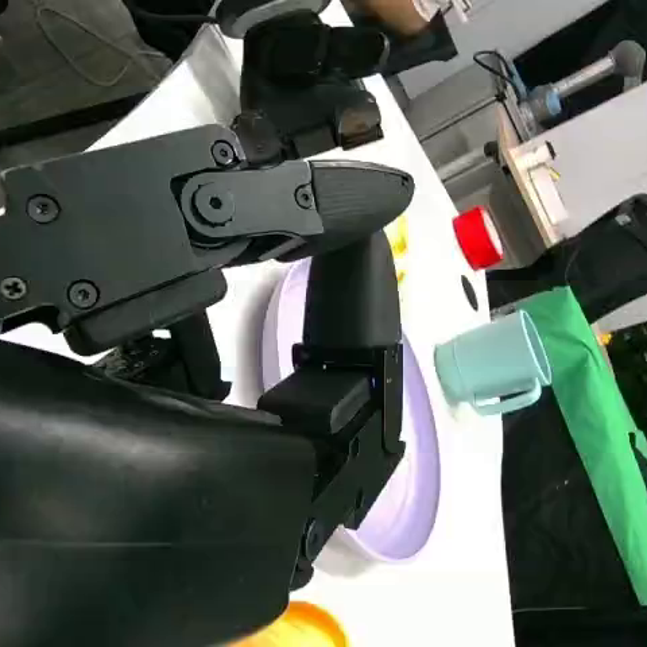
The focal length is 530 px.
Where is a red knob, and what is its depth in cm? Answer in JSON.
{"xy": [479, 235], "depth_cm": 78.7}
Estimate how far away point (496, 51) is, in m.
2.050
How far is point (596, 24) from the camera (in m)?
2.000
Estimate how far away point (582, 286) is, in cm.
135.3
